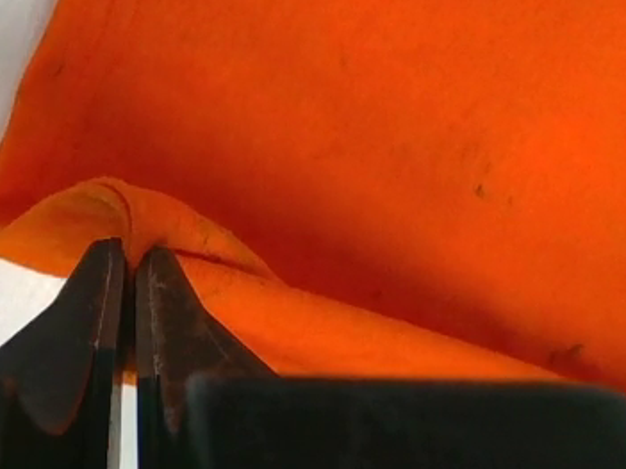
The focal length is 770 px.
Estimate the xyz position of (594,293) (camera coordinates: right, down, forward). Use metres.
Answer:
(0.099, 0.020, 0.312)

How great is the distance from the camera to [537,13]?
0.24 meters

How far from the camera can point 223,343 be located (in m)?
0.09

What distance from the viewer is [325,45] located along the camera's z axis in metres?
0.21

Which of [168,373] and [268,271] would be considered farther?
[268,271]

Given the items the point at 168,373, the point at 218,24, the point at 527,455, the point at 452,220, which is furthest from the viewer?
the point at 452,220

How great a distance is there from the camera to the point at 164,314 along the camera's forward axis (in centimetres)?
10.2

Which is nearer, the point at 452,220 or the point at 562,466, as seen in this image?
the point at 562,466

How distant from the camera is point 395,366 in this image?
25.0 cm

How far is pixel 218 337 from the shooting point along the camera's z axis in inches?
3.77

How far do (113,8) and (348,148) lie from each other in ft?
0.28

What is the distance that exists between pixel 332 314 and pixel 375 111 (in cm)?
6.0

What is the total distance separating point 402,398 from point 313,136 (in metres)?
0.19

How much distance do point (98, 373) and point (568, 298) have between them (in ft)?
0.82

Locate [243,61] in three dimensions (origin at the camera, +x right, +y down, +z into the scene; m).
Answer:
(-0.019, -0.046, 0.204)

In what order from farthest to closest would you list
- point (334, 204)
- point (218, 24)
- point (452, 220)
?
point (452, 220)
point (334, 204)
point (218, 24)

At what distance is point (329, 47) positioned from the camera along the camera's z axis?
21.5cm

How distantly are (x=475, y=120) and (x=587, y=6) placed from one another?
0.159ft

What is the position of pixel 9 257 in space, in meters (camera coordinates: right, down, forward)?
(-0.080, 0.007, 0.194)

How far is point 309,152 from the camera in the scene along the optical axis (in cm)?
22.7

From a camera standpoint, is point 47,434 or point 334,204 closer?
point 47,434

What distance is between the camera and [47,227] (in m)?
0.18

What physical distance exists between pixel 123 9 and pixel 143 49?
12 mm
